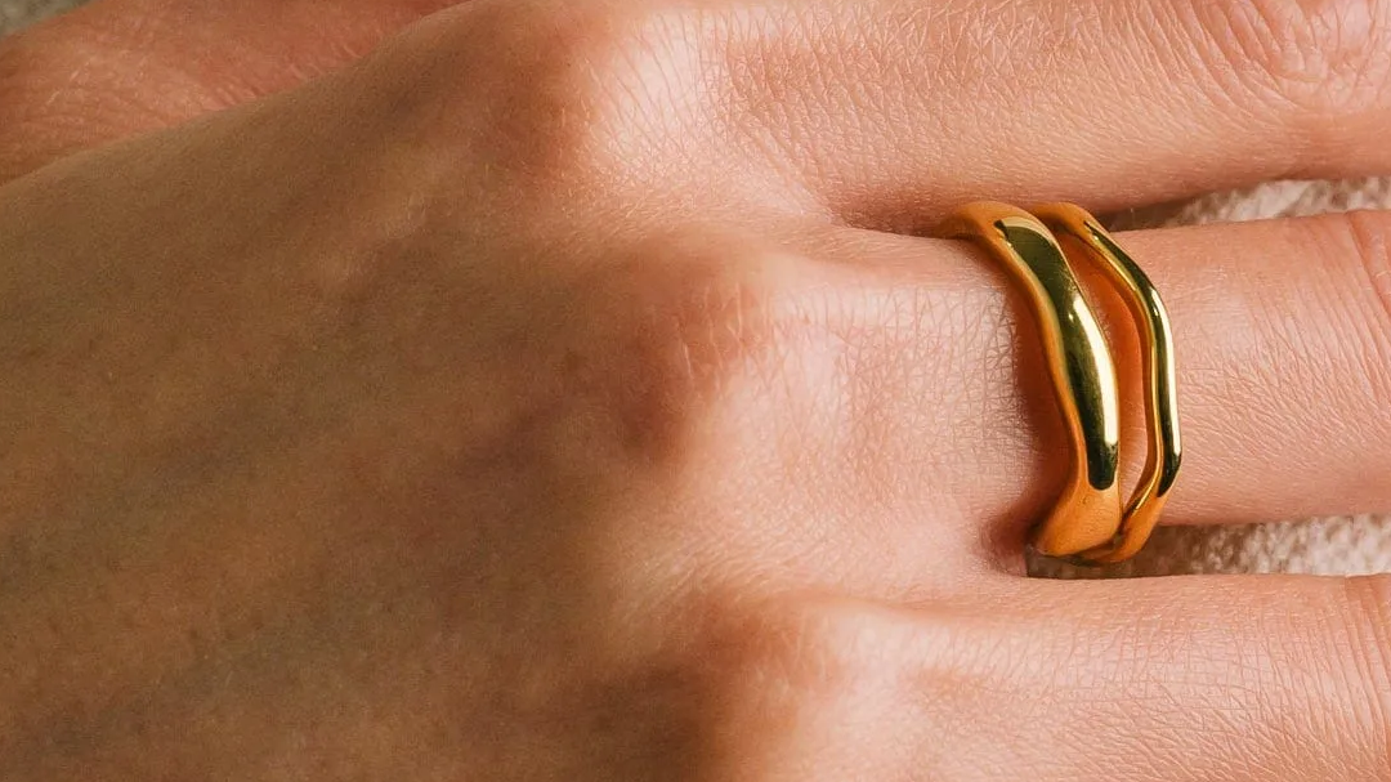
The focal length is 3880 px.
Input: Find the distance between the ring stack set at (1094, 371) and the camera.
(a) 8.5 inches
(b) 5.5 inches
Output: (a) 8.5 inches
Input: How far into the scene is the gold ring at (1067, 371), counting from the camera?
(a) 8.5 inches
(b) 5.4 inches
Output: (a) 8.5 inches
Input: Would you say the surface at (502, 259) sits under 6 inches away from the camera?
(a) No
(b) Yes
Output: (a) No
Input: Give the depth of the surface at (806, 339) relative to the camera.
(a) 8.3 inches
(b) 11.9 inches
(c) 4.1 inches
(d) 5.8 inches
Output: (a) 8.3 inches
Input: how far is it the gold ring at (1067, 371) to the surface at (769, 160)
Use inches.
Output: 0.8 inches
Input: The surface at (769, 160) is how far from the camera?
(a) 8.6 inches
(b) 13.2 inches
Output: (a) 8.6 inches
